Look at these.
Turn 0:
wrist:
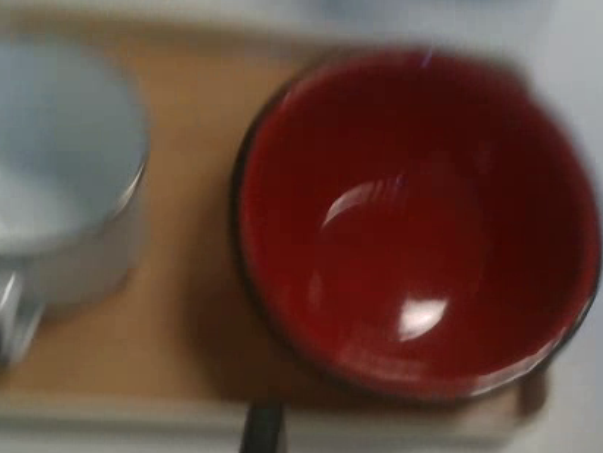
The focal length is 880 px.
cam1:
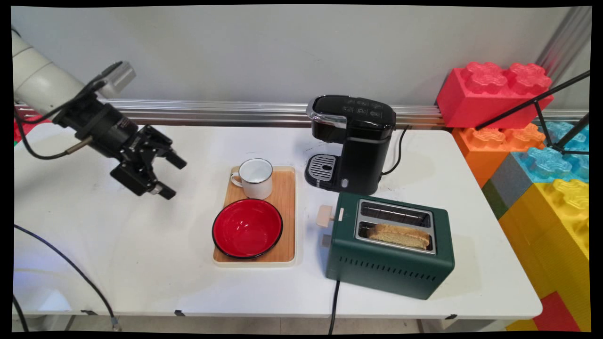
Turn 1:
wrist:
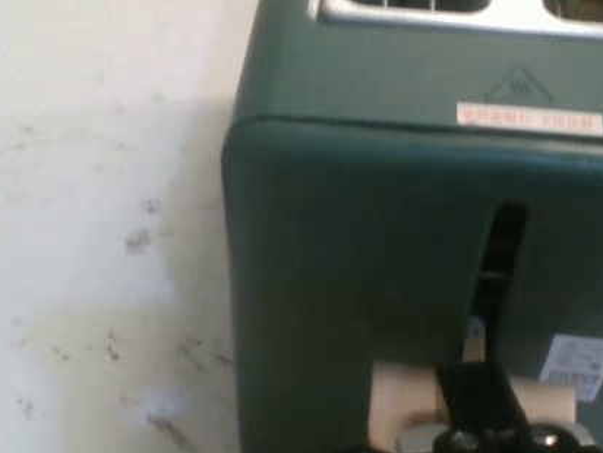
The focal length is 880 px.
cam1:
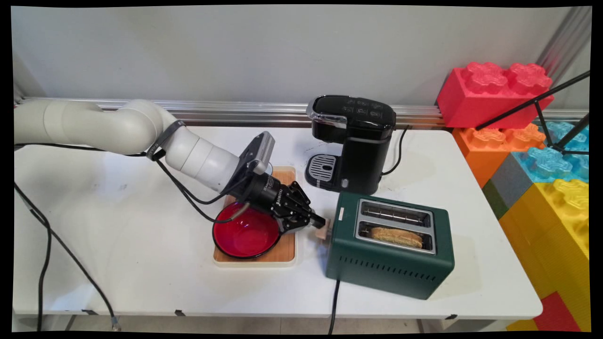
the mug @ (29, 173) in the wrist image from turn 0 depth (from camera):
35.7 cm
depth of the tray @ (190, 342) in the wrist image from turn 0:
38.5 cm
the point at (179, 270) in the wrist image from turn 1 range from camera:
36.4 cm
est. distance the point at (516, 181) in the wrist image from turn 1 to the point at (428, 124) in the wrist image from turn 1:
2.2 cm
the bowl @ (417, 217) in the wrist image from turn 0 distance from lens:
41.4 cm
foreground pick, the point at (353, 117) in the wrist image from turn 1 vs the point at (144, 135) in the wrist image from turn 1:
the point at (353, 117) in the wrist image from turn 1
